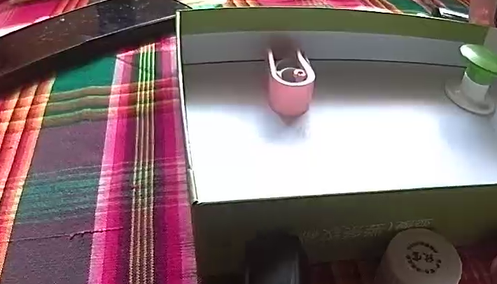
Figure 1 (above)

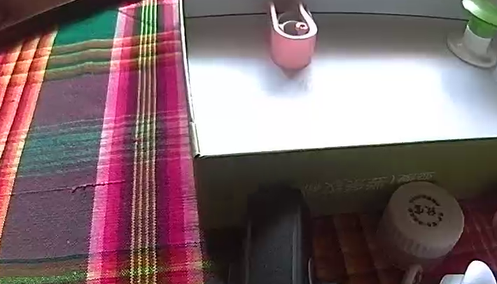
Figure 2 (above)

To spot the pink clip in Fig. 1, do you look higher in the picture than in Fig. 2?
no

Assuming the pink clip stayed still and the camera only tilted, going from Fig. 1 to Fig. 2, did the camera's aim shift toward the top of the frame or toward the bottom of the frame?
toward the bottom of the frame

